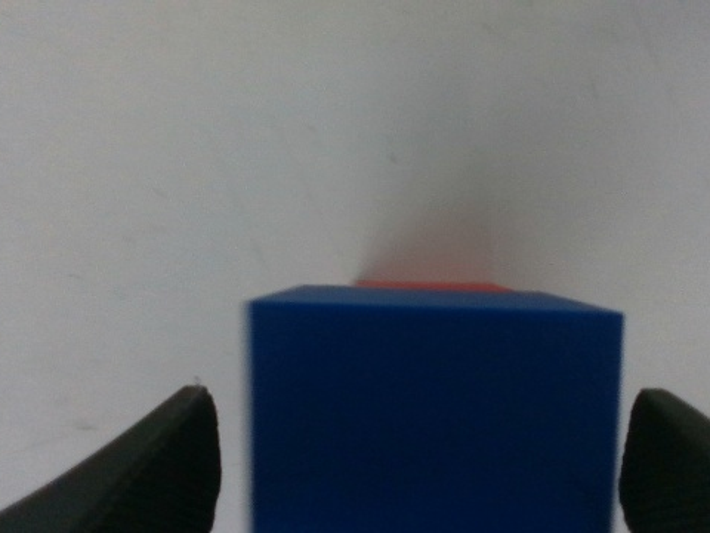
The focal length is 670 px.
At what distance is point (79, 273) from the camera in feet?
0.74

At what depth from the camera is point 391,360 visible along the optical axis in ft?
0.38

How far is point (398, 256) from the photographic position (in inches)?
8.93

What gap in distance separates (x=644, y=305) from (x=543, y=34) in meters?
0.10

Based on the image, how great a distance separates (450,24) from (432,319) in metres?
0.14

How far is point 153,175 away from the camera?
22.8cm

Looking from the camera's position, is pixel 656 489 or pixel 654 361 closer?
pixel 656 489

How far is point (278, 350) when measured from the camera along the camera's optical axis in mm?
119

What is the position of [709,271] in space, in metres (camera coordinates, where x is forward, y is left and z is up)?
(0.224, -0.120, -0.002)

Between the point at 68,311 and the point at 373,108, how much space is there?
0.12 metres

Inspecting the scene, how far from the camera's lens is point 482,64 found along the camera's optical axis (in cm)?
22.8

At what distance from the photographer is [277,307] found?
118 mm

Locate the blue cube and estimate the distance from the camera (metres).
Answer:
[435,407], 0.117 metres

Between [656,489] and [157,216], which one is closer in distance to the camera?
[656,489]

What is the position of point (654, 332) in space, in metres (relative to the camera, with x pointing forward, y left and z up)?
(0.223, -0.101, -0.022)

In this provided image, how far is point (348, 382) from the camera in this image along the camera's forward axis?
0.384ft

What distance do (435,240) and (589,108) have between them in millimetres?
69

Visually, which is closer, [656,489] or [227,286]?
[656,489]
